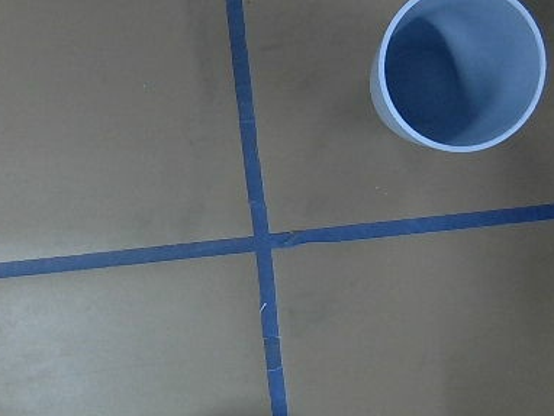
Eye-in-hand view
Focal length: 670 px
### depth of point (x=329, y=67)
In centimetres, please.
Maybe 41.6 centimetres.

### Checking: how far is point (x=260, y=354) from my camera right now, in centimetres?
The camera is 43.2 centimetres from point (x=260, y=354).

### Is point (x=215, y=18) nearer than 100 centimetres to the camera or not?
yes

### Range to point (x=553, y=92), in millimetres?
Approximately 417 millimetres.

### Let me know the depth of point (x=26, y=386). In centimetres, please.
It's roughly 43.5 centimetres from the lens.

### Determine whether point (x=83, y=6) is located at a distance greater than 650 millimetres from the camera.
no

